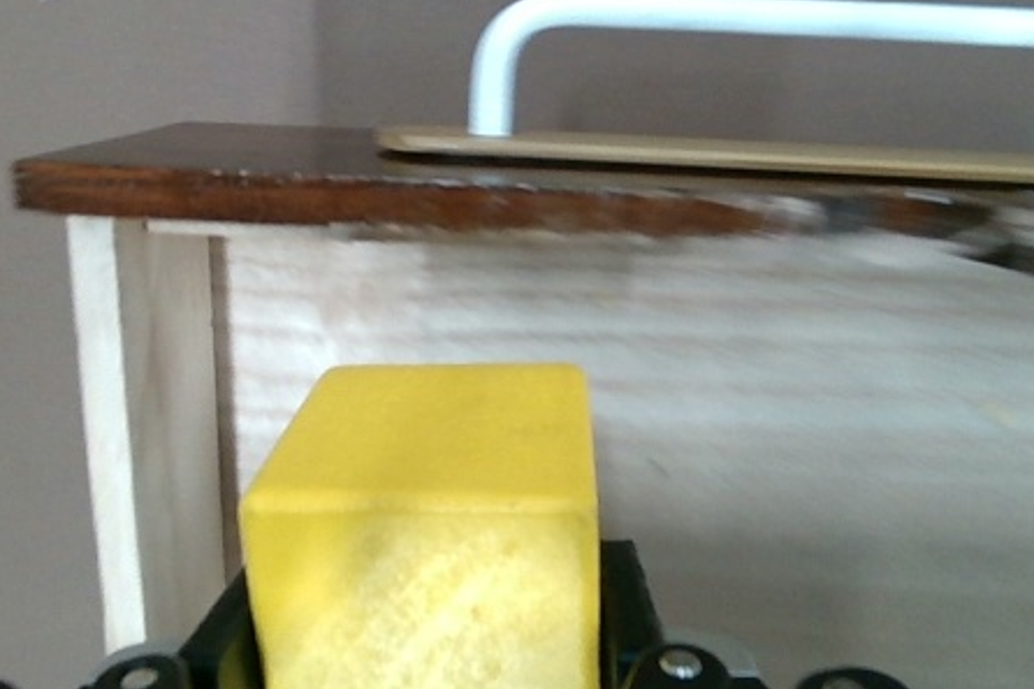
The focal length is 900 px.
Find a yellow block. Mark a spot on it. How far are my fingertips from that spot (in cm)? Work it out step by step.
Where the fingertips would meet: at (442, 583), depth ≈ 16.4 cm
Yellow block: at (420, 509), depth ≈ 12.5 cm
Ahead = object depth - fingertip depth = 12.5 - 16.4 = -3.9 cm
Right of the fingertips ≈ -0.1 cm
Down from the fingertips ≈ -2.5 cm
Straight-line distance = √(ahead² + right² + down²) = √((-3.9)² + (-0.1)² + (-2.5)²) = 4.6 cm
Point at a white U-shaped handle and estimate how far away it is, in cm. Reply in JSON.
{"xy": [993, 26], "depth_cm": 19.3}
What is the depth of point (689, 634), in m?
0.258
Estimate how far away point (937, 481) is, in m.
0.242
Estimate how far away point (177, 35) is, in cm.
32.1
